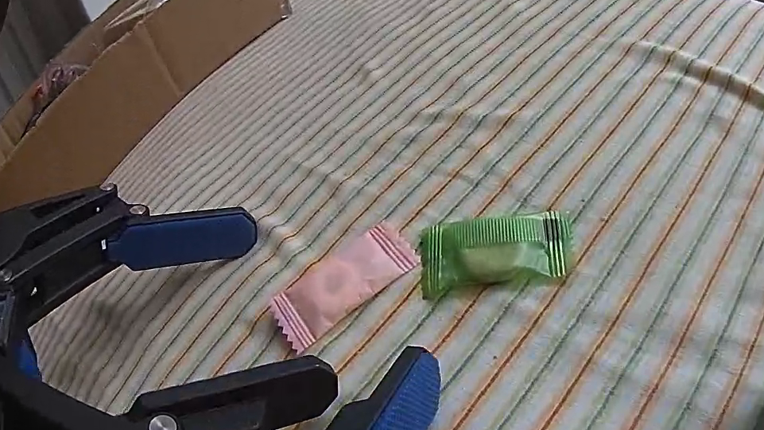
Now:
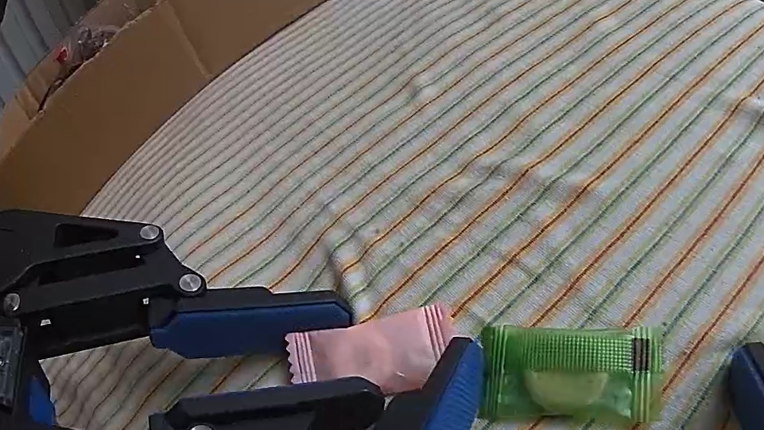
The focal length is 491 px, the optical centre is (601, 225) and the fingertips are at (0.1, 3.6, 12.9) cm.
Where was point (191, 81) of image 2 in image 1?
[165, 99]
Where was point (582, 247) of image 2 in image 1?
[511, 157]
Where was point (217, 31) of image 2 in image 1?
[185, 54]
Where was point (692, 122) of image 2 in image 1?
[593, 63]
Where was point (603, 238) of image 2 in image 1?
[527, 149]
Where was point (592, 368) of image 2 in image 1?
[513, 240]
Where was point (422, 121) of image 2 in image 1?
[375, 93]
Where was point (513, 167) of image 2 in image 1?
[451, 112]
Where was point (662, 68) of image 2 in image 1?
[566, 30]
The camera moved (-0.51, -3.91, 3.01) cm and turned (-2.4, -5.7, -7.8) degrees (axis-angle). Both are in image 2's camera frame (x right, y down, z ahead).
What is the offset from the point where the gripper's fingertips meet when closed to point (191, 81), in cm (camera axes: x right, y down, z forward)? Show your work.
Match in image 1: (165, 99)
Lens distortion: too large to triangulate
Depth ≈ 18.0 cm
Right of the camera ≈ -21.3 cm
Down from the camera ≈ -7.5 cm
Offset = (right, down, depth) − fingertips = (-21.3, -7.5, 18.0) − (0.1, 3.6, 12.9) = (-21.4, -11.1, 5.1) cm
Is that point where the fingertips would close? no
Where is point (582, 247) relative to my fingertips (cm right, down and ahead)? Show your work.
Match in image 1: (511, 157)
Lens distortion: small
Without the rotation = (511, 157) rotated by (2.4, 5.7, 7.8) degrees = (571, 129)
Disparity in y = 129 − 247 = -118 px
Pixels from centre = 129 − 225 = -96 px
Depth = (focal length × move down − pixels from centre × move ahead) / disparity = (491 × (-3.91) − (-96) × 3.01) / (-118) = (-1919.81 − (-288.96)) / (-118) = -1630.85 / (-118) = 13.8 cm
Right of the camera = (x − centre x) × depth / focal length = (582 − 601) × 13.8 / 491 = -0.5 cm
Down from the camera = (y − centre y) × depth / focal length = (247 − 225) × 13.8 / 491 = 0.6 cm
Offset = (right, down, depth) − fingertips = (-0.5, 0.6, 13.8) − (0.1, 3.6, 12.9) = (-0.6, -3.0, 0.9) cm
Is that point where the fingertips would close? no
